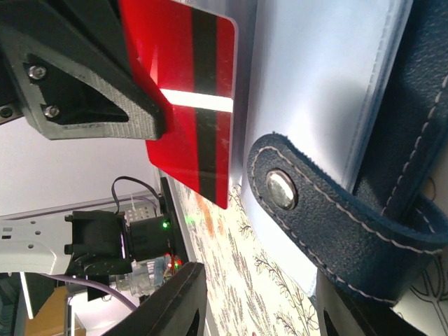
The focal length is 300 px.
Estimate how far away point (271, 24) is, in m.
0.089
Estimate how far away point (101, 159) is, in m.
0.696
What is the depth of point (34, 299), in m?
0.895
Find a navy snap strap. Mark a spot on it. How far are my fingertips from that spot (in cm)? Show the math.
Where the fingertips would meet: at (265, 277), depth ≈ 9.5 cm
Navy snap strap: at (370, 251), depth ≈ 5.5 cm
Ahead = object depth - fingertip depth = 5.5 - 9.5 = -4.0 cm
Right of the fingertips ≈ 1.8 cm
Down from the fingertips ≈ -1.9 cm
Total distance = √(ahead² + right² + down²) = √((-4.0)² + 1.8² + (-1.9)²) = 4.8 cm
